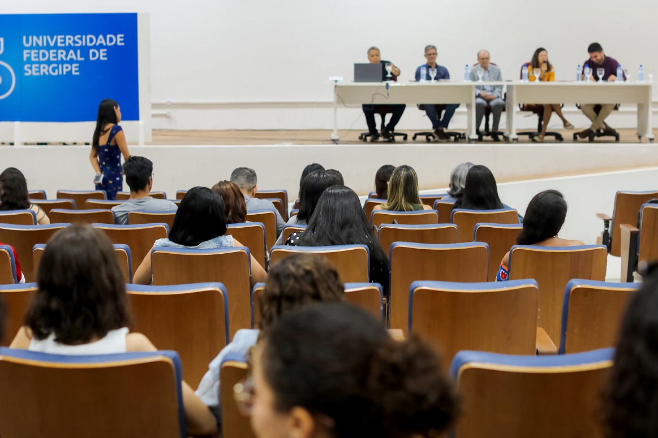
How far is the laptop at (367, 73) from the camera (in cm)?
778.5
